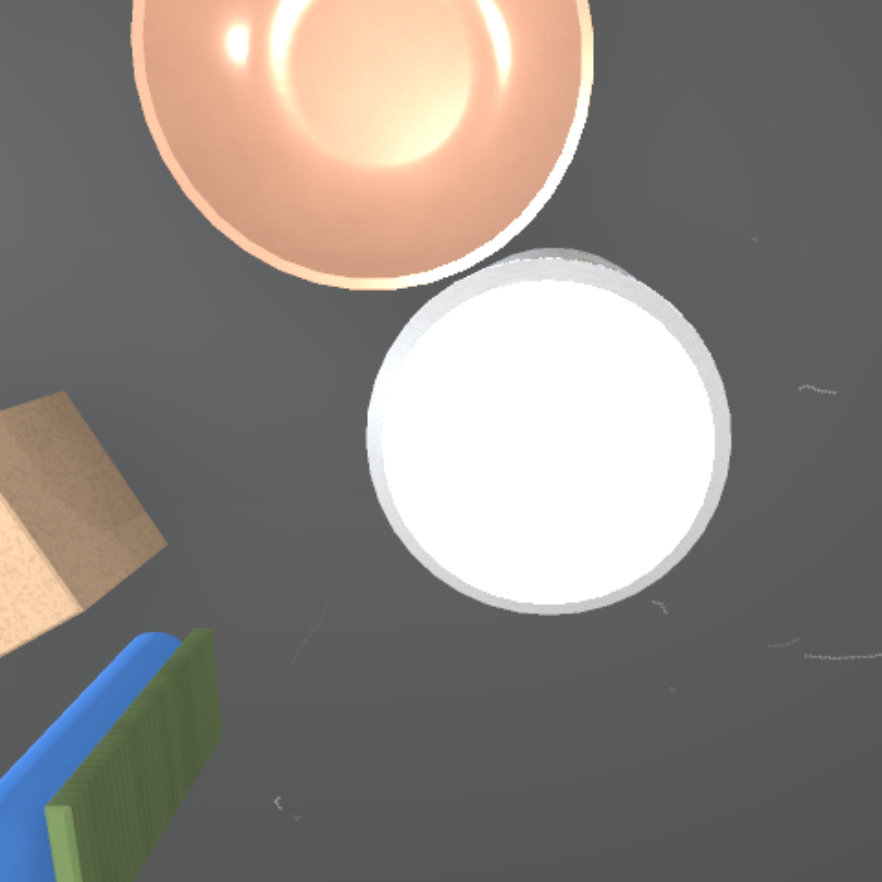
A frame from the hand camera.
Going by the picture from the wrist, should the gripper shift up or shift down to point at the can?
up
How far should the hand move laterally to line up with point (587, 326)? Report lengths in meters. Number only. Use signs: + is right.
0.005
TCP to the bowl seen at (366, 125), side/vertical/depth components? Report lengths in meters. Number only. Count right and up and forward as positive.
-0.056, 0.081, 0.179
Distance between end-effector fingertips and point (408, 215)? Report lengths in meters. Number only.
0.186
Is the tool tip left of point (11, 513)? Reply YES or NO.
NO
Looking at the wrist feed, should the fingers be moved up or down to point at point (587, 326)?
up
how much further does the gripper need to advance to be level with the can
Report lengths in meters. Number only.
0.070
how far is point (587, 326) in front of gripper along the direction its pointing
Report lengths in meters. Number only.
0.071
